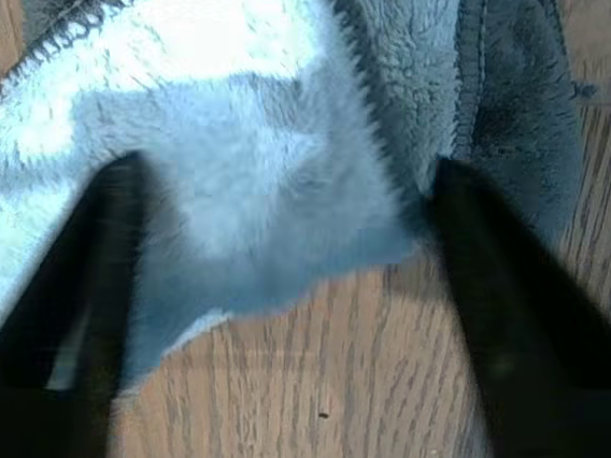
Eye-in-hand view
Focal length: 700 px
(1) which is deeper the point at (251, 238) or the point at (259, 362)
Solution: point at (259, 362)
(2) The point at (1, 151) — depth, in cm? Leave out the unit.
Solution: 13.8
(3) the point at (374, 176) vs the point at (588, 18), which is further away
Solution: point at (588, 18)
(4) For this image, determine the depth of the point at (137, 31). Report lengths in cm. Leave out the unit.
Solution: 12.7
(5) How far does the point at (256, 146) lie from the point of view of this shot, in cm? Leave out the unit.
Solution: 12.9
(6) Between the point at (588, 18) and the point at (259, 362), what's the distance, in cm? Leave out the unit.
Solution: 13.7
